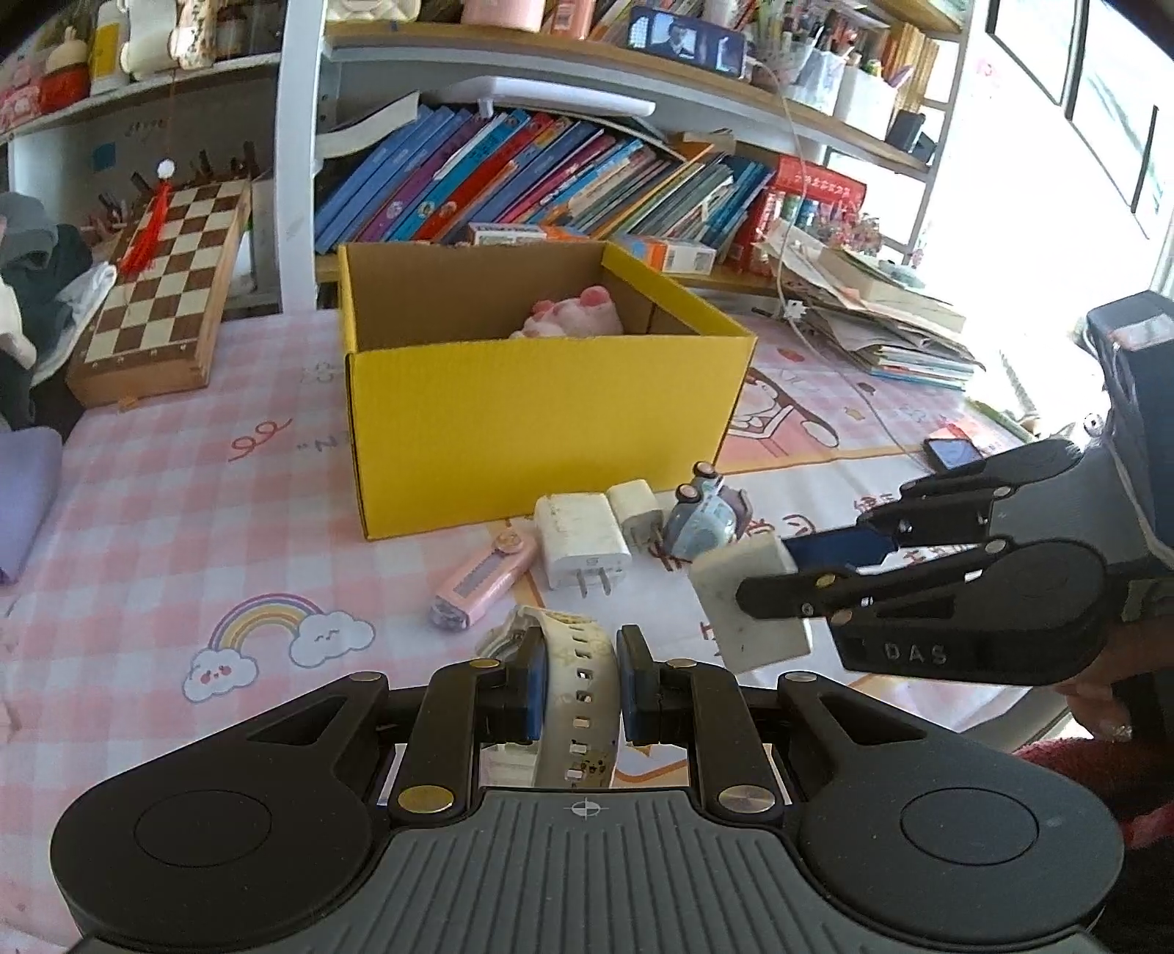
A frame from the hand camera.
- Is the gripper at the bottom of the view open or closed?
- Closed on a strap
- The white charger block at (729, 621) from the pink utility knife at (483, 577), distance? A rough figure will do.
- 13 cm
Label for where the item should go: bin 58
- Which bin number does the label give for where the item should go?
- Bin 58
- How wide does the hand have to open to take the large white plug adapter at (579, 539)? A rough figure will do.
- 5 cm
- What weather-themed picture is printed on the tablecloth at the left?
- A rainbow with smiling clouds
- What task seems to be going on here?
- Small items on the table are being picked up with grippers, probably to go into a box.
